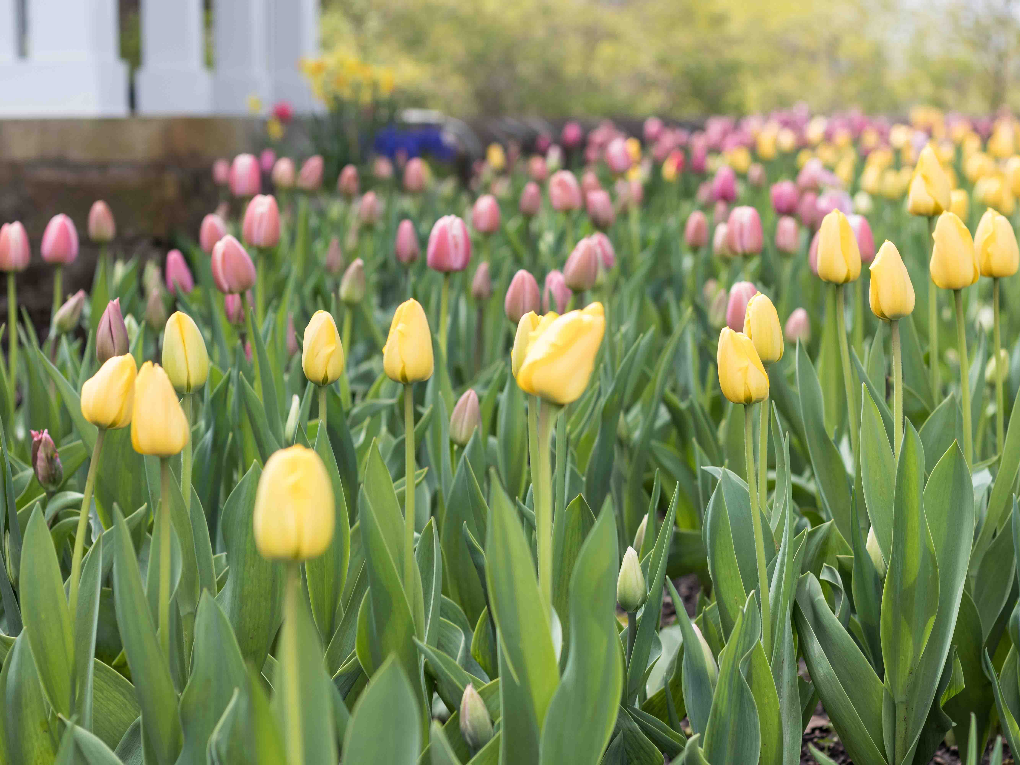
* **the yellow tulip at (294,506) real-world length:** 6 centimetres
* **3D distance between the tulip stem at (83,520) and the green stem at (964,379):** 69 centimetres
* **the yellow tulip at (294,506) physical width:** 4 centimetres
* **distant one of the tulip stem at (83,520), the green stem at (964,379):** The green stem
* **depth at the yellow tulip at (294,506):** 84 centimetres
